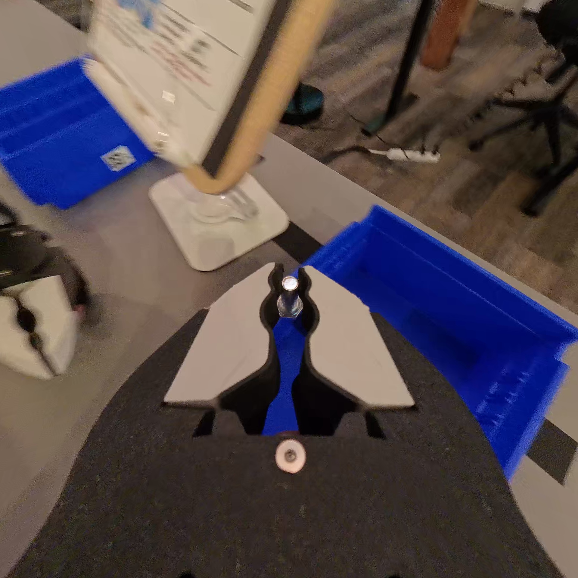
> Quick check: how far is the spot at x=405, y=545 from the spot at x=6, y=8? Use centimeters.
My estimate is 193.1 centimeters.
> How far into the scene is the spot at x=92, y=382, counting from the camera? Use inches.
About 11.6 inches.
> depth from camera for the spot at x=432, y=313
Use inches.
Estimated at 12.0 inches.
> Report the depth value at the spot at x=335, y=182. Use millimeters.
Its depth is about 432 millimeters.
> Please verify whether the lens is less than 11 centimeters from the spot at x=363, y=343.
Yes.
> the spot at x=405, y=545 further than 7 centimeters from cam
No.
